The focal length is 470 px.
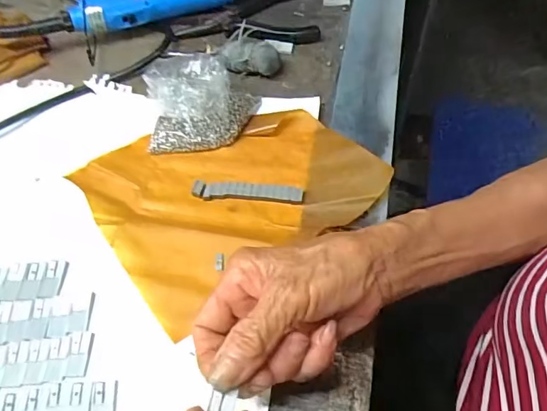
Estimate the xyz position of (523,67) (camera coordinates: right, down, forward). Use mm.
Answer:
(786, -433, 1482)

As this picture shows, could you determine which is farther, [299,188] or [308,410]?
[299,188]

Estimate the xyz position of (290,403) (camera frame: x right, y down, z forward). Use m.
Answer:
(0.010, 0.116, 0.275)

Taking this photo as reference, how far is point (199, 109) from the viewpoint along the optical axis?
0.372 metres

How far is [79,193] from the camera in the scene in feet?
1.162

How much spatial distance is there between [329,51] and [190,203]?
0.215 metres

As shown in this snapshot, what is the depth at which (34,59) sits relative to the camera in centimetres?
47.8

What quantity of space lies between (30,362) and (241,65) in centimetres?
29.4

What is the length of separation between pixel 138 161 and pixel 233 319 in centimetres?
19.2

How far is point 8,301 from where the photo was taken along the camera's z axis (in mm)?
323

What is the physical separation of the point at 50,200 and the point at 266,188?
16.6 cm

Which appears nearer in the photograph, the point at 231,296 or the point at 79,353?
the point at 231,296

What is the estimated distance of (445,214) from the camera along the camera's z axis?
0.279m

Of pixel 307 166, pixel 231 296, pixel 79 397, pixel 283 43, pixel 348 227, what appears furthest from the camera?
pixel 283 43

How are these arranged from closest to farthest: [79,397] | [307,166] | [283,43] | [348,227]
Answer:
[79,397] < [348,227] < [307,166] < [283,43]

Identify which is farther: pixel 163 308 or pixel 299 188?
pixel 299 188

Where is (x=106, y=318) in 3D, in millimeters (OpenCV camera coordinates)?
(-109, 74, 307)

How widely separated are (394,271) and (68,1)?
50.8cm

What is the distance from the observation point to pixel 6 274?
335 millimetres

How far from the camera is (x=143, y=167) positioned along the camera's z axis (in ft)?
1.275

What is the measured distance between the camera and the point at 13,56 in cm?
48.3

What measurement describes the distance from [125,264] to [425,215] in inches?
7.75

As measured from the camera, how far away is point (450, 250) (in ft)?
0.900
